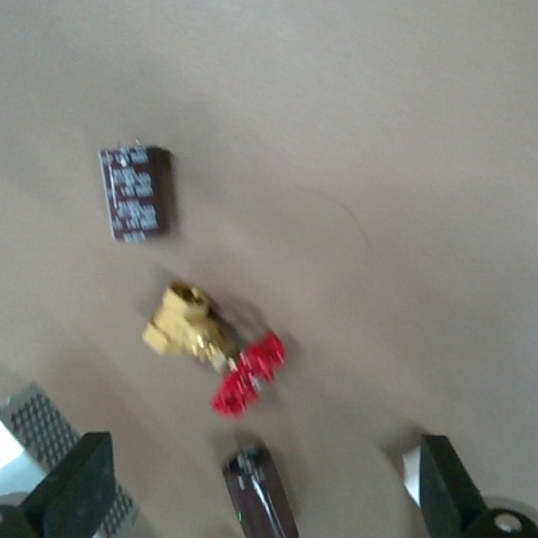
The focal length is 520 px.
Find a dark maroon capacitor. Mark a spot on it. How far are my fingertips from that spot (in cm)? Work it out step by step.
Where the fingertips would meet: pixel (266, 462), depth ~ 16.4 cm
Dark maroon capacitor: pixel (257, 494), depth ~ 30.0 cm
Forward = object depth - fingertip depth = 30.0 - 16.4 = 13.6 cm
Right of the fingertips ~ -1.3 cm
Down from the fingertips ~ 7.0 cm
Total distance = sqrt(forward**2 + right**2 + down**2) = sqrt(13.6**2 + (-1.3)**2 + 7.0**2) = 15.4 cm
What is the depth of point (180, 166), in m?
0.28
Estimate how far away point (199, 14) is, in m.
0.26
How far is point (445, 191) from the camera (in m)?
0.27
